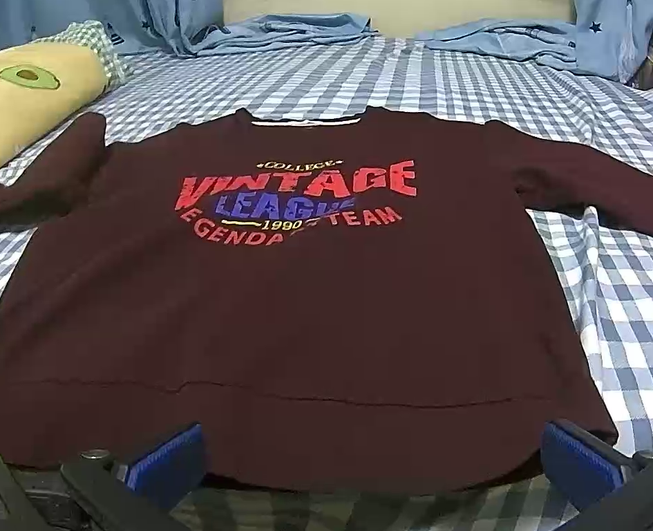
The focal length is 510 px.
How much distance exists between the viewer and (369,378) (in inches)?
12.72

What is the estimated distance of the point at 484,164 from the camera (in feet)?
1.872

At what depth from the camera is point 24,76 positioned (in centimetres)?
86.8

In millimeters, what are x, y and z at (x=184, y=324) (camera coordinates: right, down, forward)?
(-107, 43, 375)

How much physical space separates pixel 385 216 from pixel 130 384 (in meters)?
0.283

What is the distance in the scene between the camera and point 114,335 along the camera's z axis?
0.366m

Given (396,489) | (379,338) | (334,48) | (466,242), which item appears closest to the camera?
(396,489)

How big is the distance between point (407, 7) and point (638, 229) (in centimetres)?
125.3

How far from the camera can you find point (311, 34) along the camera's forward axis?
1.425 metres

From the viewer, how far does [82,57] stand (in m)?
1.026

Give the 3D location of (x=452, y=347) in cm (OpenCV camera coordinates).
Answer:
(8.5, 5.5, 33.8)

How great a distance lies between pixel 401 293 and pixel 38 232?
0.381 metres

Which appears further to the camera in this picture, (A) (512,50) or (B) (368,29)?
(B) (368,29)

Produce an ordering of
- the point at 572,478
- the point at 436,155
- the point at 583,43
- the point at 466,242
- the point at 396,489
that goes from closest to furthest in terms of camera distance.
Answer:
the point at 572,478 → the point at 396,489 → the point at 466,242 → the point at 436,155 → the point at 583,43

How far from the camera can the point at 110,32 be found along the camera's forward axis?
1.581 meters

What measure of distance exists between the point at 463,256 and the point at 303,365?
0.576ft

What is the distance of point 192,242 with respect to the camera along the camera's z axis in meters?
0.474

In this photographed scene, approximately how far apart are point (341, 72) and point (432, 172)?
2.046 feet

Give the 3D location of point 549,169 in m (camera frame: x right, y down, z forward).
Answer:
(0.251, -0.112, 0.540)

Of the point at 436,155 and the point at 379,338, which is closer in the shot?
the point at 379,338

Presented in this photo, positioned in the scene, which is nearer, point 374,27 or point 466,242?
point 466,242

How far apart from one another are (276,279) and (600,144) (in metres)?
0.581

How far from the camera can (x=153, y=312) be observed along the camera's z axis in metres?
0.388
